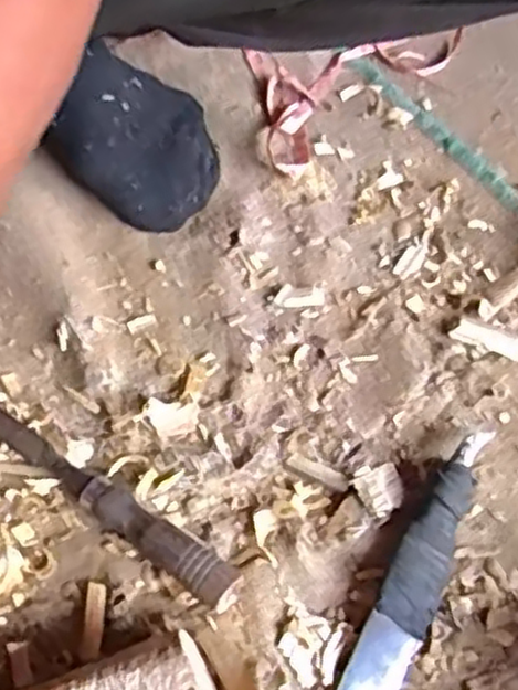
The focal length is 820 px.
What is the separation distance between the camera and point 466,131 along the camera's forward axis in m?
0.628

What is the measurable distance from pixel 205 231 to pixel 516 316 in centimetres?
22.5

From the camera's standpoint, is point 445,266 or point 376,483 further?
point 445,266

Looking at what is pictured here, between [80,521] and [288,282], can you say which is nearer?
[80,521]

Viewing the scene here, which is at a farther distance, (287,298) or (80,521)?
(287,298)

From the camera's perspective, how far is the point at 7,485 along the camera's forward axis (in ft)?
1.681

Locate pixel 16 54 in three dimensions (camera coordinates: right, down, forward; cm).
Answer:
(-8.1, -9.7, 28.0)

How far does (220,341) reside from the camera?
0.553 meters

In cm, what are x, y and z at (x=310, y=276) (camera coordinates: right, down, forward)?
(3.6, -4.8, 57.2)

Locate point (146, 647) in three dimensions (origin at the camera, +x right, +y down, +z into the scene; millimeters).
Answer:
(-58, 156, 422)

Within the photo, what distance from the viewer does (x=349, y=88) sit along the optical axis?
2.084 feet

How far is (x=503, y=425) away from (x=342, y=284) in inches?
5.74

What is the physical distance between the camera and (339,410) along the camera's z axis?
1.741 ft

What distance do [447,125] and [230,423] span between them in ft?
0.952

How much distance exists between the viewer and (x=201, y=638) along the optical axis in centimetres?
45.8

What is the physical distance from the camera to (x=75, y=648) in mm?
464

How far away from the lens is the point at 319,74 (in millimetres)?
640

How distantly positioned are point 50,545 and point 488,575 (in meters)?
0.266

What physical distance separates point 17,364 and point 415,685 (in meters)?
0.321

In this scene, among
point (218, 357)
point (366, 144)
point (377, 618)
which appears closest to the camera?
point (377, 618)

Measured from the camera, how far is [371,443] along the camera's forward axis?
524 mm

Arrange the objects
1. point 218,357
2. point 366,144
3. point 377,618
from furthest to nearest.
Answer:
point 366,144 > point 218,357 > point 377,618

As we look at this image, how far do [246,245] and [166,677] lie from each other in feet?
0.965
